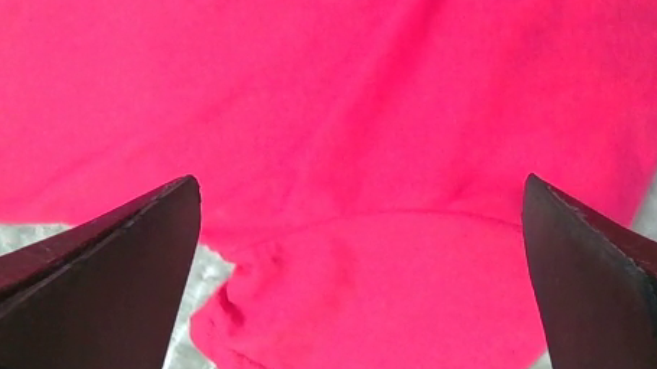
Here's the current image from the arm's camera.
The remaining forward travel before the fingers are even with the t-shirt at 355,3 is 0.138 m.
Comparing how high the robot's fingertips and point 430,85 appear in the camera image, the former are lower.
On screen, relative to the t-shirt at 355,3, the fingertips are lower.
